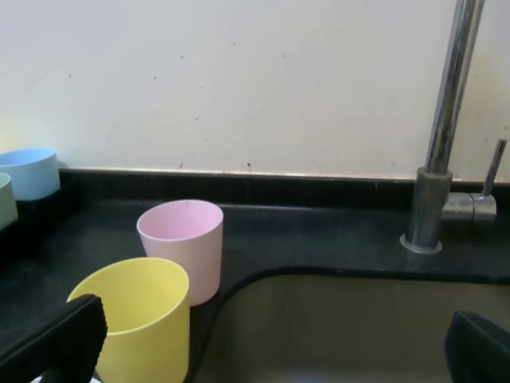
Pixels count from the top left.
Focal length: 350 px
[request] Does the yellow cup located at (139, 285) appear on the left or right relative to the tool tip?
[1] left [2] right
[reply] 1
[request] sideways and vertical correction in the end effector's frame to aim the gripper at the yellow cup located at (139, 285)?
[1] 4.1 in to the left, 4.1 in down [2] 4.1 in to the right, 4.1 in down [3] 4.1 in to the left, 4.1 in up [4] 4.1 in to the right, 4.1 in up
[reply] 1
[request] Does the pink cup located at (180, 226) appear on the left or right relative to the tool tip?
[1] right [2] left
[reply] 2
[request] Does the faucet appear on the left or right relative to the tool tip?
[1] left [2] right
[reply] 2
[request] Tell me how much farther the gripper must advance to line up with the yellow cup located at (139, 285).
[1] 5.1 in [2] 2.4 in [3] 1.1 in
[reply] 1
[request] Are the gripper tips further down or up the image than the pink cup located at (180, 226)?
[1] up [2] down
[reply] 2
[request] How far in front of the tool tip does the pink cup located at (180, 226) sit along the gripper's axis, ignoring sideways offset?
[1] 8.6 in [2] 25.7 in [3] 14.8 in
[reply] 1
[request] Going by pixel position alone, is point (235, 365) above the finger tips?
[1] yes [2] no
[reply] 2
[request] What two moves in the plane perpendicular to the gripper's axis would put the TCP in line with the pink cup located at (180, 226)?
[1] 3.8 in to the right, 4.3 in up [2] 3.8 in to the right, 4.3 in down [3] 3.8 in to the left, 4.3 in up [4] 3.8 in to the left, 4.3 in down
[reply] 4
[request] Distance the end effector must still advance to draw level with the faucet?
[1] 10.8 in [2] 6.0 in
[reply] 1
